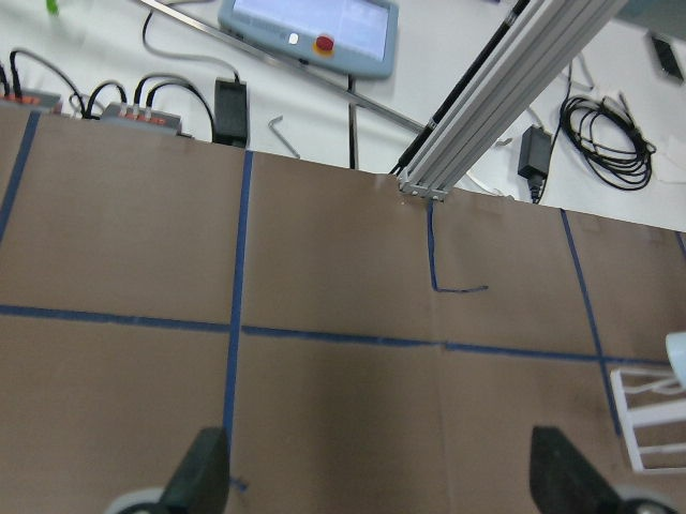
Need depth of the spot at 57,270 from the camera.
493 millimetres

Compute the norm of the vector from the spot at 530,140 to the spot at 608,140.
231 millimetres

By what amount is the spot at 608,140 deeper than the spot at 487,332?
376 millimetres

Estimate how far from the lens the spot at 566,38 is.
442 millimetres

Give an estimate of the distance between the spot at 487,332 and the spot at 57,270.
490 millimetres

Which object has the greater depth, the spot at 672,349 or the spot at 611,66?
the spot at 611,66

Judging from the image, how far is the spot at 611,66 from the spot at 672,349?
809 millimetres

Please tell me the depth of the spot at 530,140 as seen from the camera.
890 millimetres

